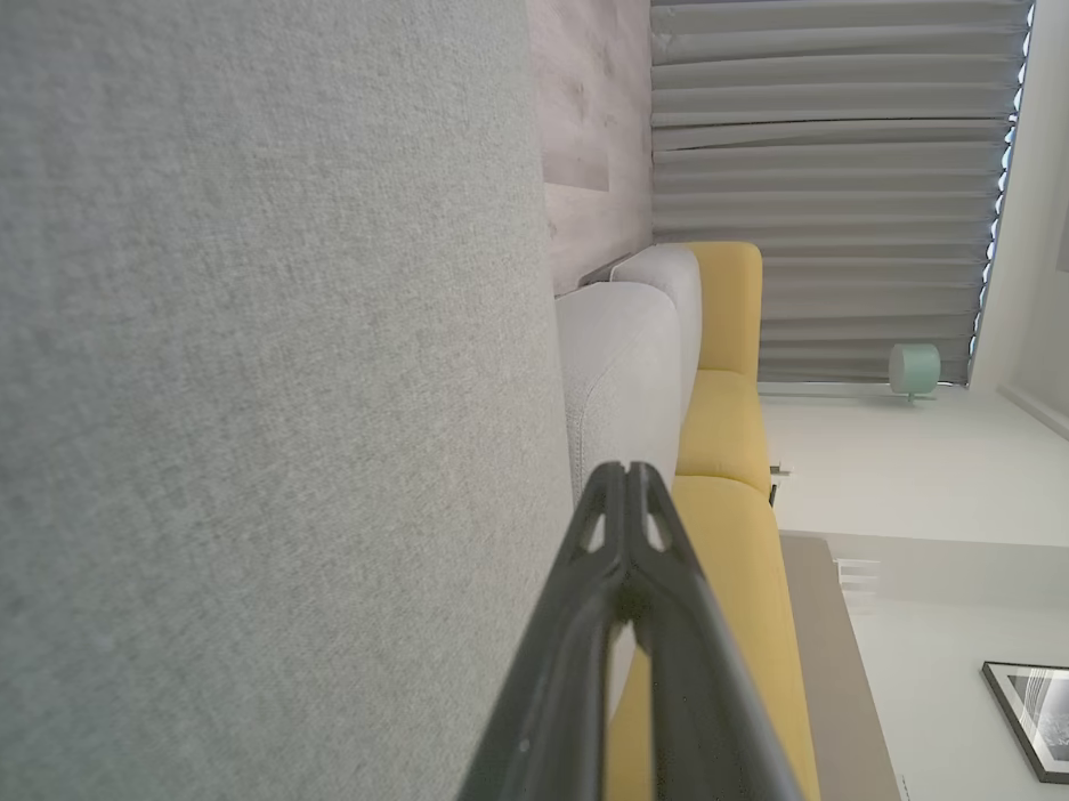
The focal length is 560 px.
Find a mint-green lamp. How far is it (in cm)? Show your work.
Position in the image: (914, 367)
Endpoints: (914, 344), (914, 401)
Size in pixels = 401 - 344 = 57 px
Actual size: about 31.9 cm
Distance = focal length * actual size / size in pixels = 560 * 31.9 / 57 = 313.4 cm
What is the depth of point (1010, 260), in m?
3.26
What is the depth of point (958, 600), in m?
2.02
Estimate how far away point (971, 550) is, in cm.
194.4
